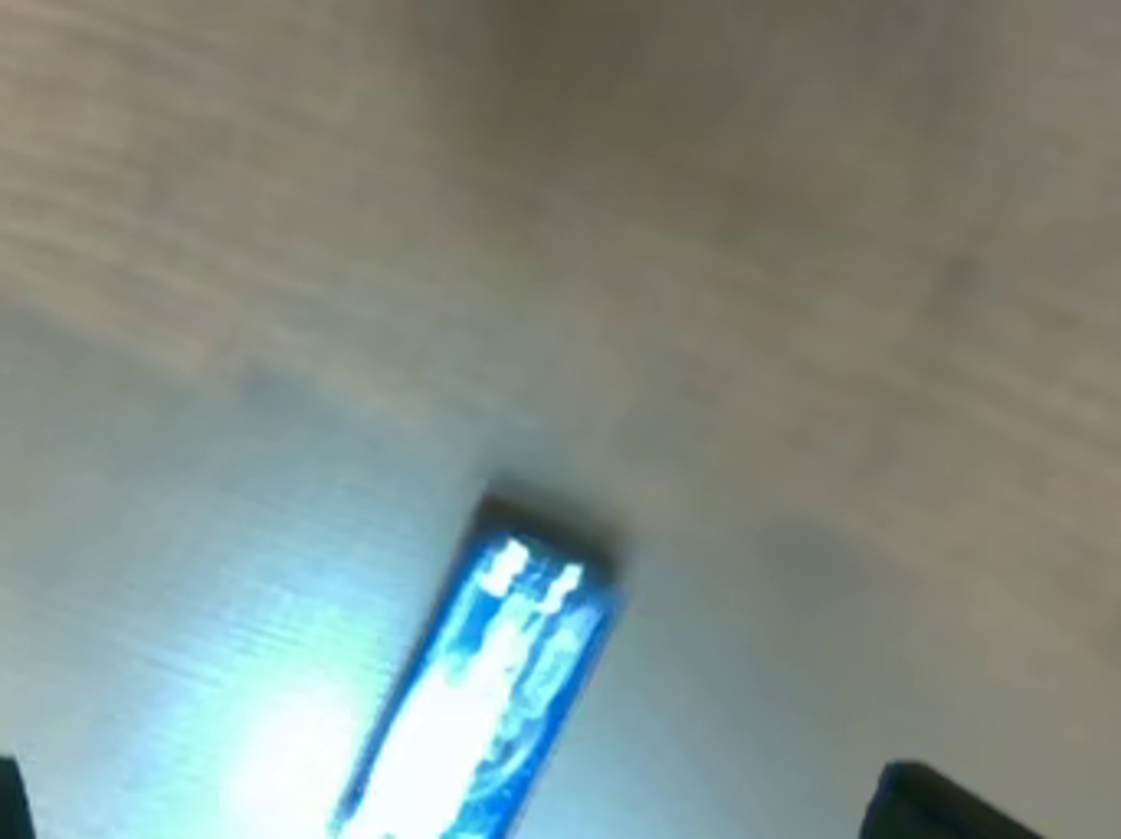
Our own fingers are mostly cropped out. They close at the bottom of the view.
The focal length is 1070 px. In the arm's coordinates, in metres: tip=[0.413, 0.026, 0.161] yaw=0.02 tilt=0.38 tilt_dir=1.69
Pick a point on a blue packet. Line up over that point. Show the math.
Blue packet: at (483, 699)
Spot straight below the gripper: (460, 524)
Gap right in the image: about 0.005 m
Gap up in the image: about -0.037 m
Image right, in the arm's axes = (cos(yaw), sin(yaw)) = (cos(0.02), sin(0.02)) = (1.000, 0.020)
Image up, in the arm's axes = (-sin(yaw), cos(yaw)) = (-0.020, 1.000)
Move = gap right * image right + gap up * image up = 0.005 * (1.000, 0.020) + (-0.037) * (-0.020, 1.000) = (0.006, -0.037) m
Goal = tip + move = (0.413, 0.026) + (0.006, -0.037) = (0.419, -0.011) m
Length of the move = sqrt(0.006^2 + (-0.037)^2) = 0.037 m
Lined up before the move (within 0.02 m)? 0.037 >= 0.02, so no
